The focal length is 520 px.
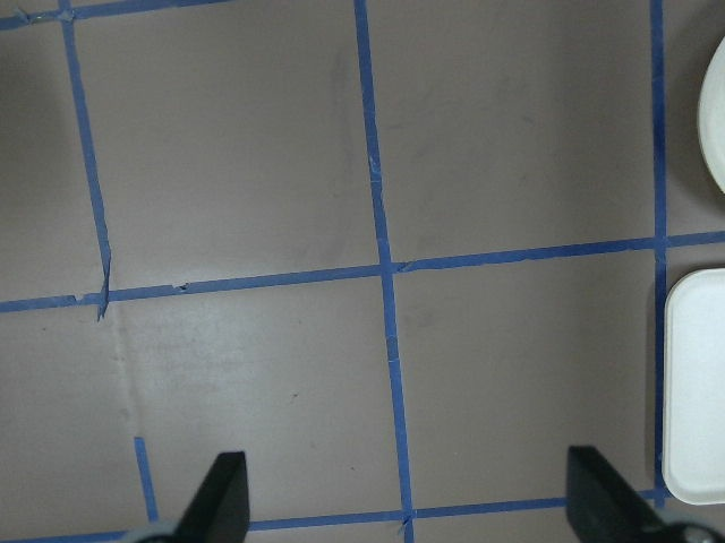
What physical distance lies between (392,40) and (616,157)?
0.21 metres

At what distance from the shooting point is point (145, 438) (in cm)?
49.5

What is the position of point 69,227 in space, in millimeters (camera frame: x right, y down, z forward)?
(-265, -35, 462)

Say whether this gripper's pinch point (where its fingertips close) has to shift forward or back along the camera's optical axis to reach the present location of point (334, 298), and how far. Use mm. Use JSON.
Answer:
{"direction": "forward", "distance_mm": 309}

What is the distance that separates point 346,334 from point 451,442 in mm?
144

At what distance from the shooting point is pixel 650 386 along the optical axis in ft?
1.56

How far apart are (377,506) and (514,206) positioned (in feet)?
1.02

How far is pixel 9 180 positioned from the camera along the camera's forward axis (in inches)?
17.95

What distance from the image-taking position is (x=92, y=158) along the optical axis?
452 millimetres

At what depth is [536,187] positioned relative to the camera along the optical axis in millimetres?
448

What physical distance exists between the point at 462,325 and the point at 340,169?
17.6cm

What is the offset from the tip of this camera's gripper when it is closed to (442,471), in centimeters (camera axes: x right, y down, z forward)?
(5.8, 13.3, 33.5)

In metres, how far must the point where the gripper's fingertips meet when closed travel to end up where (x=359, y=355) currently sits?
0.32

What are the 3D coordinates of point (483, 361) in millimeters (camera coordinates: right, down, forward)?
(103, 85, 476)

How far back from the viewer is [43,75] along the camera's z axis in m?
0.44

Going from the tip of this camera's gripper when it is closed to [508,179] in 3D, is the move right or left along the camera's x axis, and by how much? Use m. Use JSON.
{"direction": "right", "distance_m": 0.108}

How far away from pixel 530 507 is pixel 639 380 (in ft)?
0.52

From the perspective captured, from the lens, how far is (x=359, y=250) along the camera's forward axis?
46.1 cm

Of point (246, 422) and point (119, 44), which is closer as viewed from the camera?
point (119, 44)

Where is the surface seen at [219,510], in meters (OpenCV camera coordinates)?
(-0.034, 0.055, 0.118)

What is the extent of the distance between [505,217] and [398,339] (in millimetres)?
144

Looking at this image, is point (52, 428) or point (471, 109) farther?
point (52, 428)

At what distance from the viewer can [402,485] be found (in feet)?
1.64

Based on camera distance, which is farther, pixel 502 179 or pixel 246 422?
pixel 246 422

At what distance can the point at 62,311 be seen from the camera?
18.71 inches
